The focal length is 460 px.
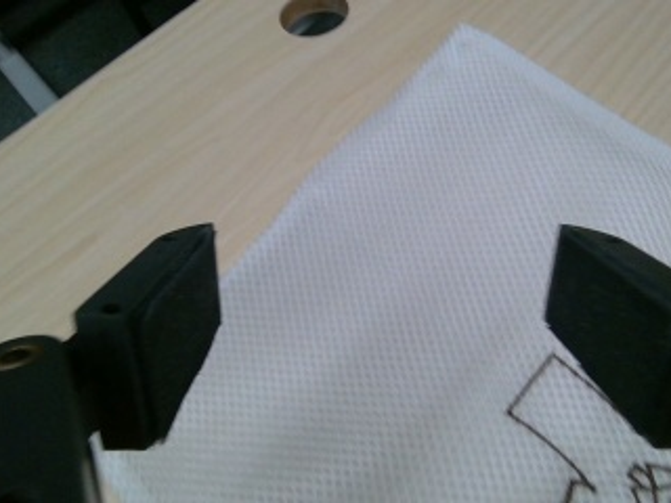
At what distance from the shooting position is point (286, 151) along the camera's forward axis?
27.0cm

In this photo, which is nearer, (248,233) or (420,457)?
(420,457)

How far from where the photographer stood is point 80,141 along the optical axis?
29.7 centimetres

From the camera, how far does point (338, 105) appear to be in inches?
11.06

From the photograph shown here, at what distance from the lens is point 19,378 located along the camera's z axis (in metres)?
0.063

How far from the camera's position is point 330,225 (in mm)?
243

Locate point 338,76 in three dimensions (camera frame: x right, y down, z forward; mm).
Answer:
(2, -112, 292)

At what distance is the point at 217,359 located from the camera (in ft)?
0.724

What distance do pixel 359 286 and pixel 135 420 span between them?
0.161 m

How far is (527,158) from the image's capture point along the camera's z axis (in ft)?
0.797

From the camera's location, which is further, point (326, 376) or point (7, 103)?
point (7, 103)

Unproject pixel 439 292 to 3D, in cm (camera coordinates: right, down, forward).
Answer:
(5.1, 2.0, 21.9)

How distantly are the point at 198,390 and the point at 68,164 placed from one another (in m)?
0.175

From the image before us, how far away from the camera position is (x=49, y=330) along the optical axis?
24.0 centimetres

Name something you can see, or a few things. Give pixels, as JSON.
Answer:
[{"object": "table", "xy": [315, 11]}]

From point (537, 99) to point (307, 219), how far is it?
0.499ft

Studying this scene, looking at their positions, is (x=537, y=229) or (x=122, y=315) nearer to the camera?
(x=122, y=315)

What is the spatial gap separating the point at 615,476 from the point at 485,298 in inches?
3.41
